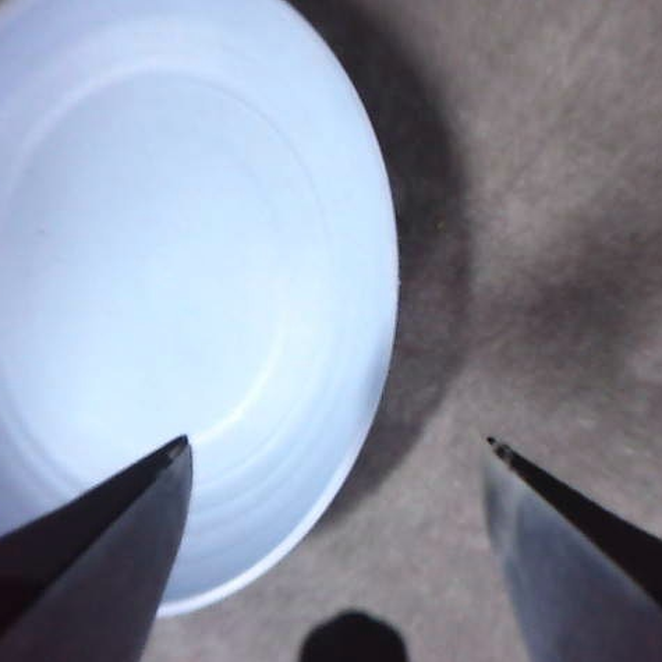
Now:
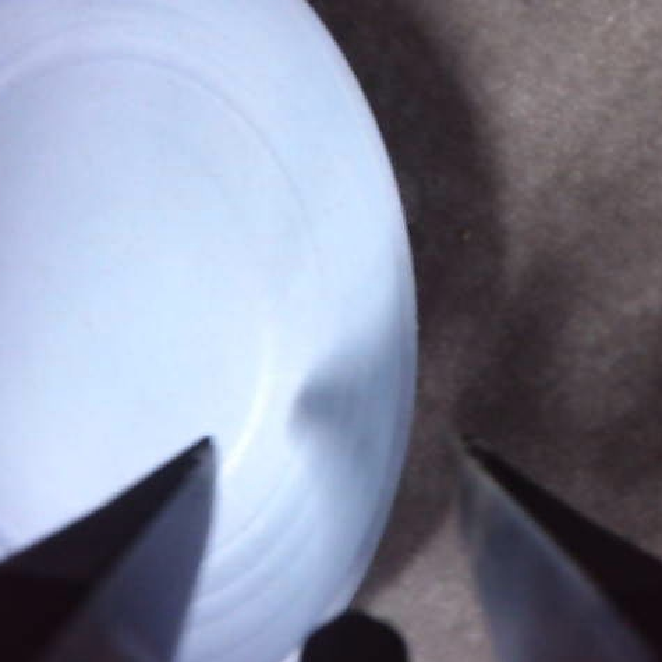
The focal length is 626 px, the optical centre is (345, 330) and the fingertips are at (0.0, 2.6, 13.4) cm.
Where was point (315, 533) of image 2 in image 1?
[303, 463]
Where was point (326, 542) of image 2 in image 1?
[312, 468]
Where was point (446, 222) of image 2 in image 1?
[425, 214]
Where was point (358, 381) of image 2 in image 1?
[352, 345]
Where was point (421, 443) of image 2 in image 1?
[399, 382]
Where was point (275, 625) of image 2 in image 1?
[262, 534]
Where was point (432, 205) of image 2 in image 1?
[416, 201]
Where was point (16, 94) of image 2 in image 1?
[88, 103]
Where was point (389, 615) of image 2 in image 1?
[367, 516]
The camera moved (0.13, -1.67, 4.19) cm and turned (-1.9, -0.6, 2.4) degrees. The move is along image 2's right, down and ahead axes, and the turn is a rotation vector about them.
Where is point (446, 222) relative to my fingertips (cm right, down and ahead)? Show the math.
Match in image 1: (425, 214)
Lens distortion: small
With the camera's turn undone = (425, 214) rotated by (1.9, 0.6, -2.4) degrees = (427, 189)
Shift in y = 189 - 222 = -33 px
Pixels from centre = 189 - 330 = -141 px
Depth = (focal length * move down - pixels from centre * move ahead) / shift = (626 * (-1.67) - (-141) * 4.19) / (-33) = (-1045.42 - (-590.79)) / (-33) = -454.63 / (-33) = 13.8 cm
Right of the camera = (x - centre x) * depth / focal length = (446 - 345) * 13.8 / 626 = 2.2 cm
Down from the camera = (y - centre y) * depth / focal length = (222 - 330) * 13.8 / 626 = -2.4 cm
From the fingertips = (right, down, depth) - fingertips = (2.2, -2.4, 13.8) - (0.0, 2.6, 13.4) = (2.2, -5.0, 0.4) cm
Between the fingers? no
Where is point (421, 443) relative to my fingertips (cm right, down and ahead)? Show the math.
Match in image 1: (399, 382)
Lens distortion: small
With the camera's turn undone = (399, 382) rotated by (1.9, 0.6, -2.4) degrees = (407, 359)
Shift in y = 359 - 443 = -84 px
Pixels from centre = 359 - 330 = 29 px
Depth = (focal length * move down - pixels from centre * move ahead) / shift = (626 * (-1.67) - 29 * 4.19) / (-84) = (-1045.42 - 121.51) / (-84) = -1166.93 / (-84) = 13.9 cm
Right of the camera = (x - centre x) * depth / focal length = (421 - 345) * 13.9 / 626 = 1.7 cm
Down from the camera = (y - centre y) * depth / focal length = (443 - 330) * 13.9 / 626 = 2.5 cm
From the fingertips = (right, down, depth) - fingertips = (1.7, 2.5, 13.9) - (0.0, 2.6, 13.4) = (1.7, -0.1, 0.5) cm
Between the fingers? maybe
